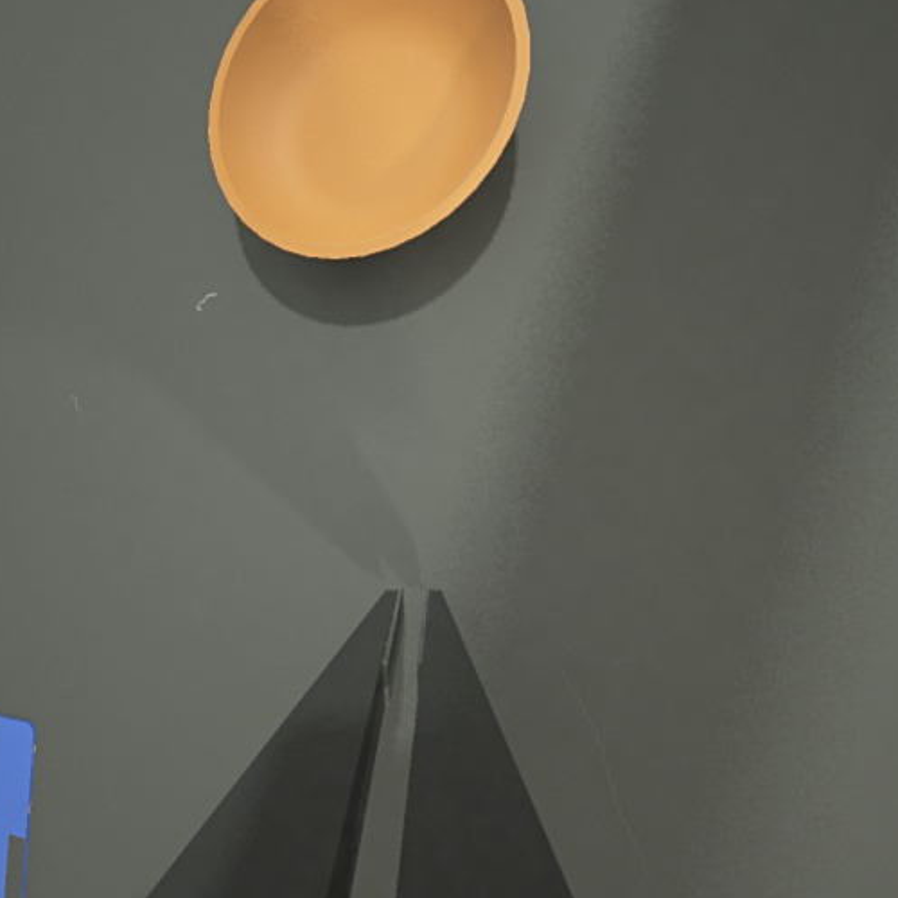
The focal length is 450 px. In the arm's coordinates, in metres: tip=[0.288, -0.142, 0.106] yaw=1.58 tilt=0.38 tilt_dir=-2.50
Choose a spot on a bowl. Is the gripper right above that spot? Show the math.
Bowl: pixel (369, 90)
Where the gripper would land: (423, 596)
Error right in the image: about -0.015 m
Error up in the image: about 0.134 m
Image right, in the arm's axes = (cos(yaw), sin(yaw)) = (cos(1.58), sin(1.58)) = (-0.009, 1.000)
Image up, in the arm's axes = (-sin(yaw), cos(yaw)) = (-1.000, -0.009)
Move = error right * image right + error up * image up = -0.015 * (-0.009, 1.000) + 0.134 * (-1.000, -0.009) = (-0.134, -0.016) m
Goal = tip + move = (0.288, -0.142) + (-0.134, -0.016) = (0.154, -0.158) m
Distance to move = sqrt((-0.134)^2 + (-0.016)^2) = 0.135 m
Lined up (within 0.02 m)? 0.135 >= 0.02, so no
